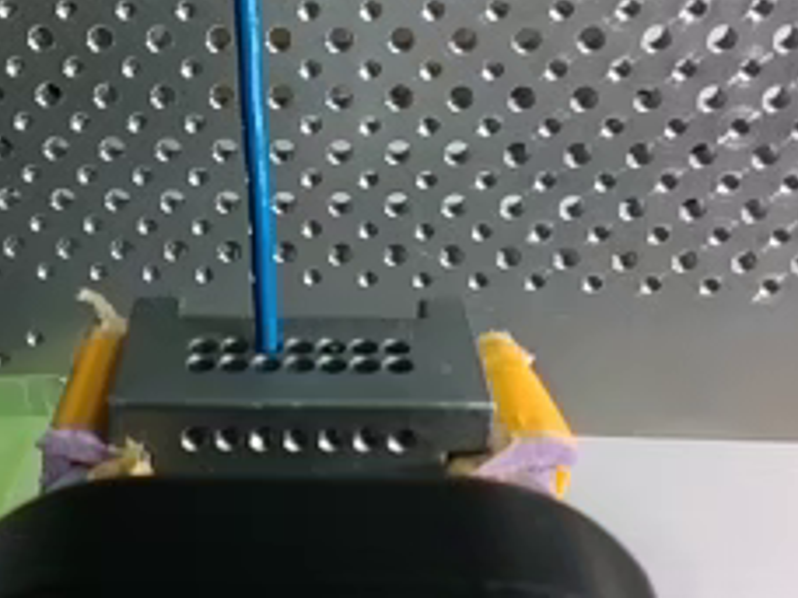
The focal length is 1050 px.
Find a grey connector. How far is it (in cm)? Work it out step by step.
Location: (295, 417)
Edges: (114, 389), (485, 393)
Size in the image = √((485 - 114)² + (393 - 389)²) = 371 px
Physical size ≈ 4.0 cm
Distance from the camera = focal length × physical size / size in the image = 1050 × 4.0 / 371 = 11.3 cm
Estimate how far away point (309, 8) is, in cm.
34.5
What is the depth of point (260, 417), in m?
0.113
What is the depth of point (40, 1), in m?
0.347
